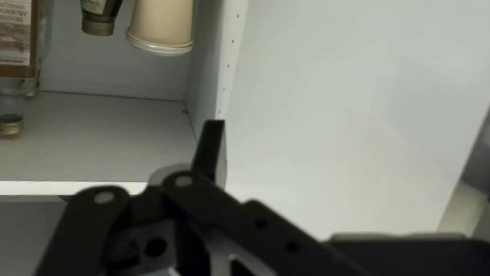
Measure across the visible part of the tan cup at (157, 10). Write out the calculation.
Real size ≈ 7.2 cm
Edge pixels: (134, 6), (192, 16)
Size in pixels = sqrt((192 - 134)^2 + (16 - 6)^2) = 59 px
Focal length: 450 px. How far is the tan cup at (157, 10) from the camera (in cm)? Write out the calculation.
Depth = focal length * real size / size in pixels = 450 * 7.2 / 59 = 54.9 cm
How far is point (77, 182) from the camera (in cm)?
53.7
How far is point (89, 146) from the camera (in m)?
0.61
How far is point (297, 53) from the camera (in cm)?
35.1
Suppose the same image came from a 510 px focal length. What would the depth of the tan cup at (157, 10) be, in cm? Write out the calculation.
Depth = focal length * real size / size in pixels = 510 * 7.2 / 59 = 62.2 cm
